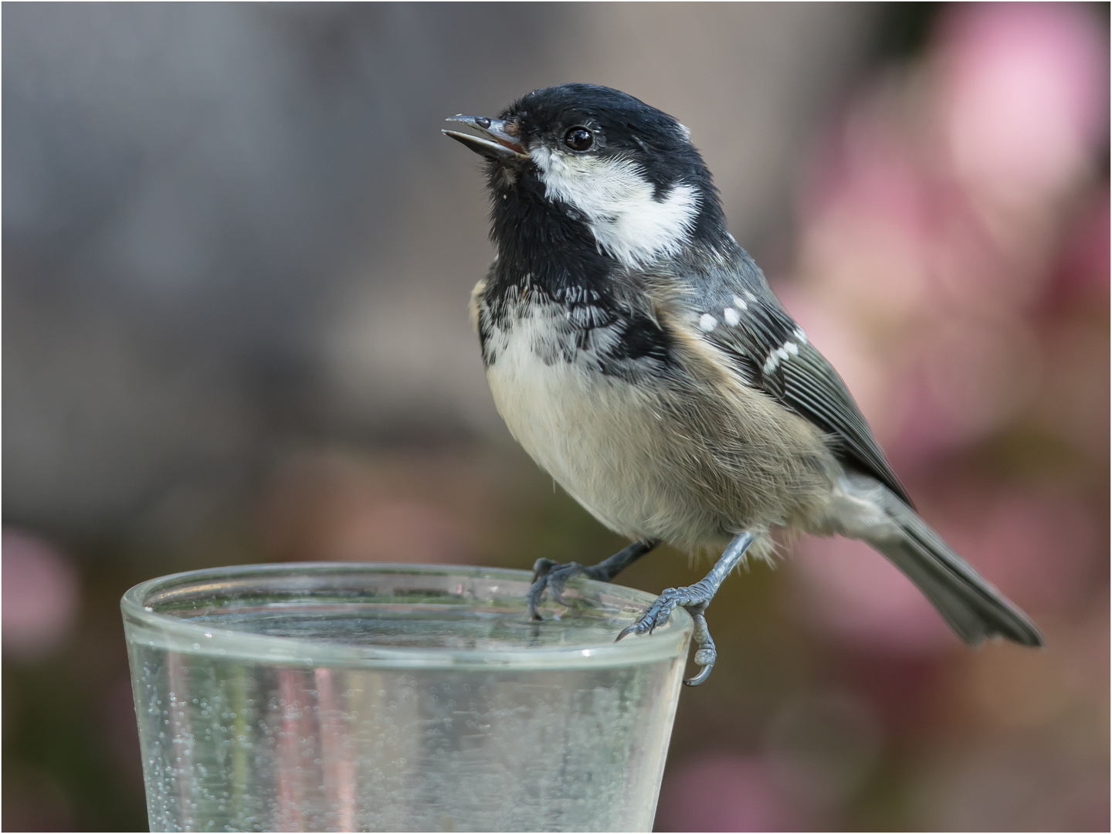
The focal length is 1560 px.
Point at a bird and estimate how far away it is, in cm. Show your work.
Position in the image: (674, 368)
Edge pixels: (460, 115), (972, 644)
Span in the image = √((972 - 460)² + (644 - 115)²) = 736 px
True span ≈ 10.6 cm
Distance from the camera = focal length · true span / span in the image = 1560 · 10.6 / 736 = 22.5 cm
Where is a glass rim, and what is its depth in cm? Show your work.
Position in the image: (383, 655)
Edge pixels: (125, 615), (685, 637)
Span in the image = √((685 - 125)² + (637 - 615)²) = 560 px
True span ≈ 6.1 cm
Distance from the camera = focal length · true span / span in the image = 1560 · 6.1 / 560 = 17.0 cm
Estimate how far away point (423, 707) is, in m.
0.168
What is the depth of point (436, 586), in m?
0.204
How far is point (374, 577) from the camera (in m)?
0.203
